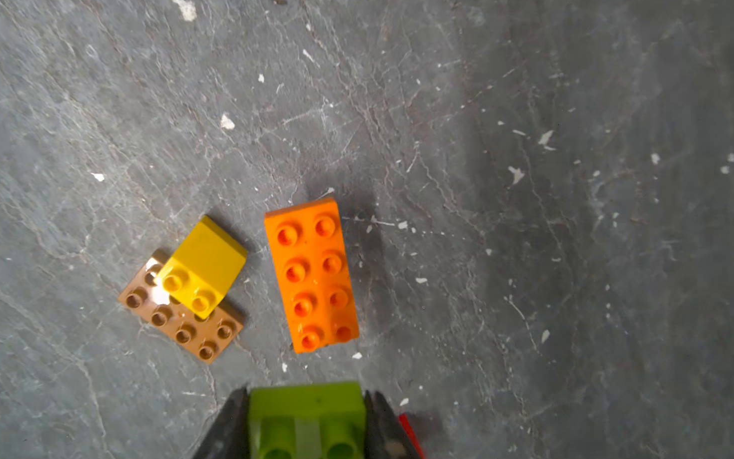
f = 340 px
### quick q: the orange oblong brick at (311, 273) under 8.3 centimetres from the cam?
No

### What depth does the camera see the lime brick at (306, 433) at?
8.5 centimetres from the camera.

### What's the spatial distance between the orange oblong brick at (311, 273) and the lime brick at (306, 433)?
Approximately 6.8 centimetres.

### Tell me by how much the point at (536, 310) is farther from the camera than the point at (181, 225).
I'd say 7.6 centimetres.

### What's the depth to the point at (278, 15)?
Looks like 15.5 centimetres.

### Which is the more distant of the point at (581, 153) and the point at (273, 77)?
The point at (581, 153), by depth.

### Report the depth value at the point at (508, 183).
Approximately 21.3 centimetres.

